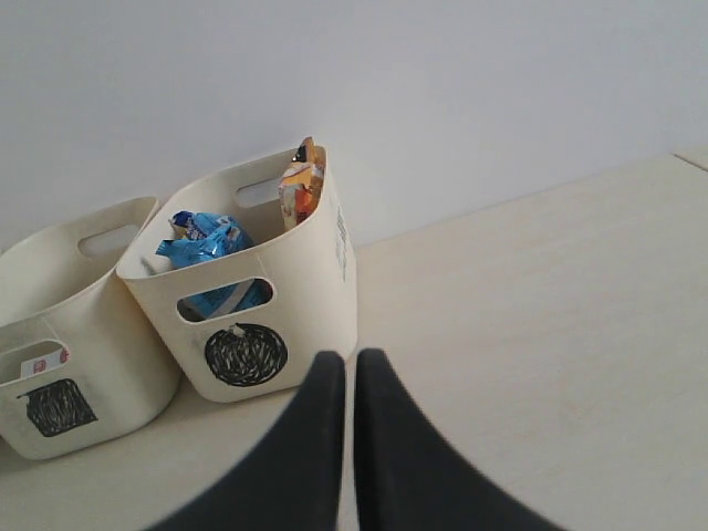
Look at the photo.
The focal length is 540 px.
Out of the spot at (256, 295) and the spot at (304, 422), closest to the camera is the spot at (304, 422).
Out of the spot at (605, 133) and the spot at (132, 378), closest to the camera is the spot at (132, 378).
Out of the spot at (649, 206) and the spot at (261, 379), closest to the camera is the spot at (261, 379).
